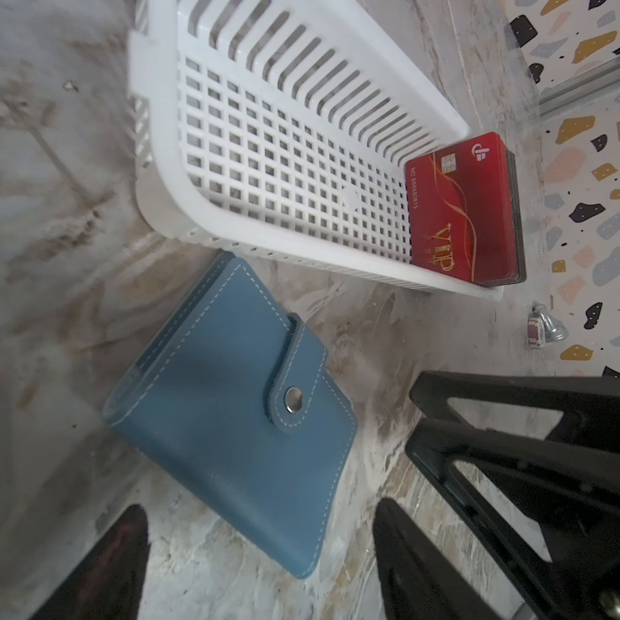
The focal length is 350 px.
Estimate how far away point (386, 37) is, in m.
0.16
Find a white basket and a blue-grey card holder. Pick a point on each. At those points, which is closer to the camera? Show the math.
White basket: pixel (285, 106), depth ≈ 17.1 cm
Blue-grey card holder: pixel (206, 405), depth ≈ 11.5 cm
Depths: 11.5 < 17.1
Closer to the camera: blue-grey card holder
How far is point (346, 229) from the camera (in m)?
0.20
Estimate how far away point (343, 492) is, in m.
0.18
